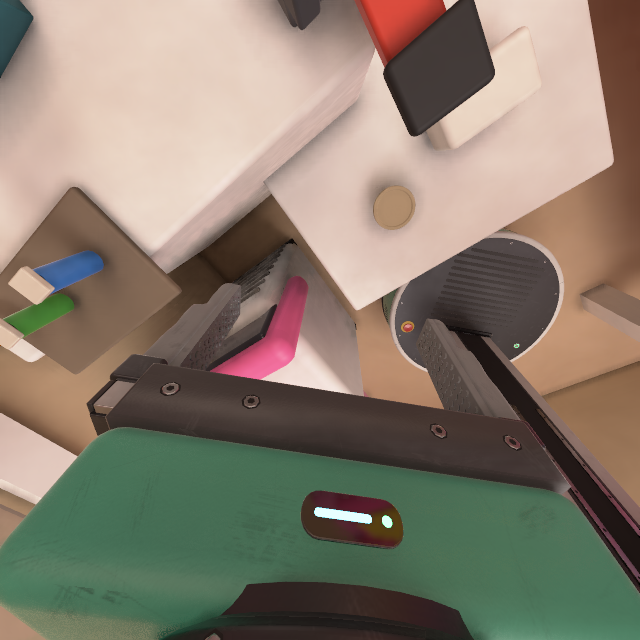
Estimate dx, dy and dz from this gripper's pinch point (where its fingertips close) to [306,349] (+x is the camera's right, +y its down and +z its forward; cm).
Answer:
(-4.2, 7.9, 53.5)

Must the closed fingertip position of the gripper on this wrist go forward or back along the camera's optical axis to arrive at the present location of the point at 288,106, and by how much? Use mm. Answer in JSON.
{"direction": "forward", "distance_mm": 112}

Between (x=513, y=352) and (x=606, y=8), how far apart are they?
40.54 inches

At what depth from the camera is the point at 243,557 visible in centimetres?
4.3

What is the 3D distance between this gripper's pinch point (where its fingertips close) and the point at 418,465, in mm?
109

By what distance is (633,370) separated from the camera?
132.2cm

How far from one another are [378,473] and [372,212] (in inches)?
21.54

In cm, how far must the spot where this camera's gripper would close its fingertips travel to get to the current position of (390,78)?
16.8

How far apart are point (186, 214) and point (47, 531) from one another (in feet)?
1.177

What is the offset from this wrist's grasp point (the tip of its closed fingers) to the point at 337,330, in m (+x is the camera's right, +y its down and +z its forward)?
(0.056, 0.040, 0.810)

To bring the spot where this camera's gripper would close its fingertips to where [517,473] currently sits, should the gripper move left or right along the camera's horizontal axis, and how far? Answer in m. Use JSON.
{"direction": "right", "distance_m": 0.040}

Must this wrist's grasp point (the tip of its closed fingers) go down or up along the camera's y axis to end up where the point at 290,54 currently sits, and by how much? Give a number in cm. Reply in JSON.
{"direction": "up", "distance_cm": 25.0}

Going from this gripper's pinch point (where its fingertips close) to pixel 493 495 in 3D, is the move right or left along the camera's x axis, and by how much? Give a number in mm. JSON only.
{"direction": "right", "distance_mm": 30}

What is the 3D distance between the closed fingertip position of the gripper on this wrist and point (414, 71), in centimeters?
17.3

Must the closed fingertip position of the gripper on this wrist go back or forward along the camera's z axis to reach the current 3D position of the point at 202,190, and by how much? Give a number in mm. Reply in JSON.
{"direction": "forward", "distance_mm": 156}

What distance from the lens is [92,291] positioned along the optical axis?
38.1cm

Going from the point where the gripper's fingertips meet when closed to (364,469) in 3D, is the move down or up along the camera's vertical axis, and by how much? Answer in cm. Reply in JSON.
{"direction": "down", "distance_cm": 3.5}

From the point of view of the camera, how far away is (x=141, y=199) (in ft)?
1.079

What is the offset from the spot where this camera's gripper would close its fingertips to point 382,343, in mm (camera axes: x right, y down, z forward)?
(306, 120, 1193)

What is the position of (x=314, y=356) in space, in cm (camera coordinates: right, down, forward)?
(-1.4, 9.6, 71.3)
